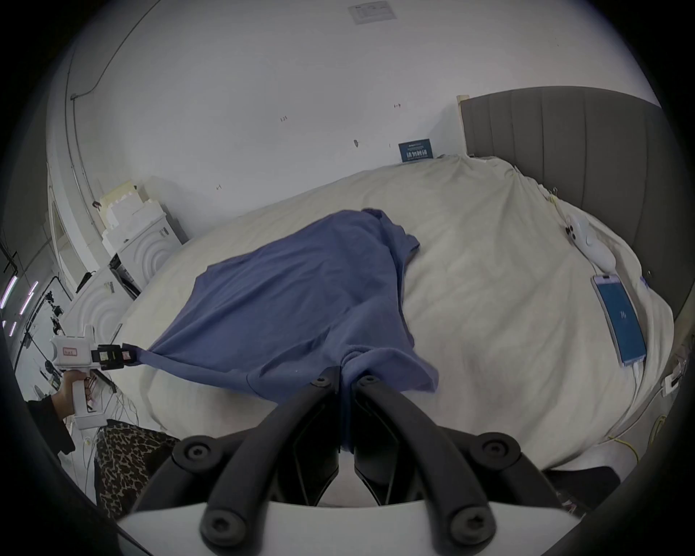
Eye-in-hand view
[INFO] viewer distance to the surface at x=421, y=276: 12 inches
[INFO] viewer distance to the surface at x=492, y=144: 21 inches
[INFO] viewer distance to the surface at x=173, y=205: 50 inches
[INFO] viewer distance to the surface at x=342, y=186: 34 inches
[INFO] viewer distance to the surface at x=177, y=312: 18 inches
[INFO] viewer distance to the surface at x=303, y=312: 12 inches
